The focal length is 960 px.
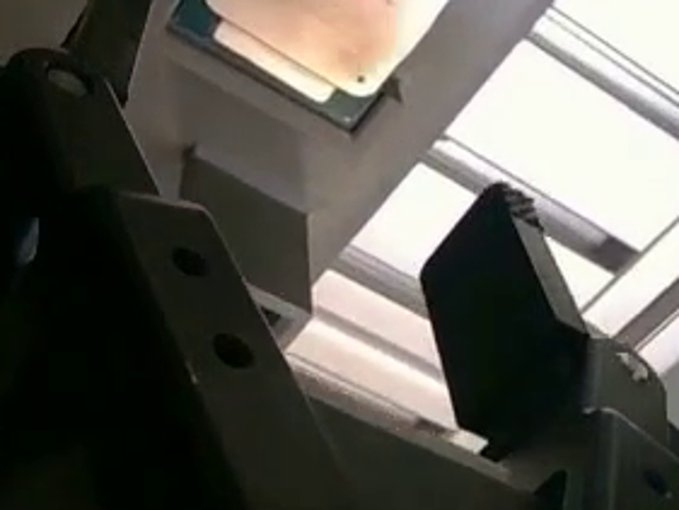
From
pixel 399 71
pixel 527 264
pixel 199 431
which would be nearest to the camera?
pixel 199 431

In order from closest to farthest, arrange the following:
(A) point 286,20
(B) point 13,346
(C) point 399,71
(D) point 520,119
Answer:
(B) point 13,346 → (A) point 286,20 → (C) point 399,71 → (D) point 520,119

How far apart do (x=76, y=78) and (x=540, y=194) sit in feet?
0.52

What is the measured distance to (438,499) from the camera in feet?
0.28

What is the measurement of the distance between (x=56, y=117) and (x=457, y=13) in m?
0.12

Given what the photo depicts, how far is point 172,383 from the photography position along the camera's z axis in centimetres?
7.4

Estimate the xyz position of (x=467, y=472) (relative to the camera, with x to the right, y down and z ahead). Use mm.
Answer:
(12, 20, 92)

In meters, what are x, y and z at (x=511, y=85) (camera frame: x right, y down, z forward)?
(0.040, -0.040, 0.226)

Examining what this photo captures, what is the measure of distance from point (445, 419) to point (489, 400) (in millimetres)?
162

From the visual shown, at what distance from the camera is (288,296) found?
0.20m

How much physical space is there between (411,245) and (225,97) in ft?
0.22

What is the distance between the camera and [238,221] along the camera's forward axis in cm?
21.3

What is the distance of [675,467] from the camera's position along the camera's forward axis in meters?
0.10

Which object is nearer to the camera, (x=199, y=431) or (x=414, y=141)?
(x=199, y=431)

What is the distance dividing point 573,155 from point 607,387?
13.1cm

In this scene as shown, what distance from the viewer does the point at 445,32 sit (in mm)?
206

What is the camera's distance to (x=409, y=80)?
214 millimetres

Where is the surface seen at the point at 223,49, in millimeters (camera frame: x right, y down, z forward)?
(-24, -43, 195)

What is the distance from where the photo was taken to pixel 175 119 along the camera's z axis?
0.22m

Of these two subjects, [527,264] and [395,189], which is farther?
[395,189]

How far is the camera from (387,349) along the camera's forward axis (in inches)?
10.83

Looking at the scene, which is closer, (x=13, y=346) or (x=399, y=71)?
(x=13, y=346)

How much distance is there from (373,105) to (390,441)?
12.7 cm
